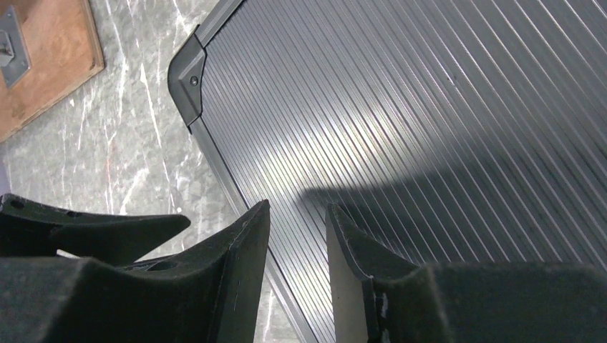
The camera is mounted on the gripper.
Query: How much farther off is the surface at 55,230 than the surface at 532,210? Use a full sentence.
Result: Compared with the surface at 532,210, the surface at 55,230 is farther from the lens by 0.095 meters.
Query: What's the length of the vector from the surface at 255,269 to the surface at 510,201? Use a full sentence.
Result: As the crow flies, the surface at 255,269 to the surface at 510,201 is 0.102 meters.
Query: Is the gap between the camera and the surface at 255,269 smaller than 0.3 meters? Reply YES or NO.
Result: YES.
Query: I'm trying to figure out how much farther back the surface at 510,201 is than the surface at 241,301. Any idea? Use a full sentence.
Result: The surface at 510,201 is farther from the camera than the surface at 241,301 by 0.033 meters.
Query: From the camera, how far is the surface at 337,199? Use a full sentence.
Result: The range from the camera to the surface at 337,199 is 0.159 meters.
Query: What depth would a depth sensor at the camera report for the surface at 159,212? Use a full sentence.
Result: The distance from the camera to the surface at 159,212 comes out to 0.386 meters.
